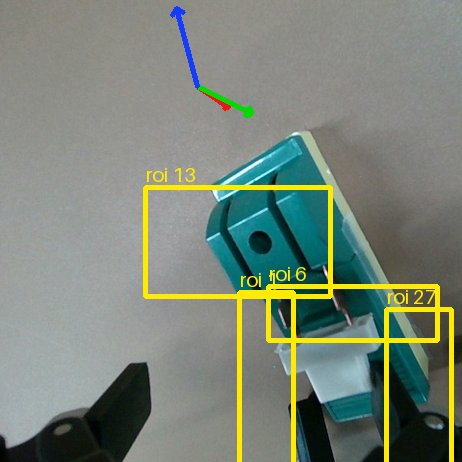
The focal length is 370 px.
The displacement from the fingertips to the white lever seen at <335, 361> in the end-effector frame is 2.9 centimeters to the right, 1.6 centimeters up and 2.6 centimeters back.
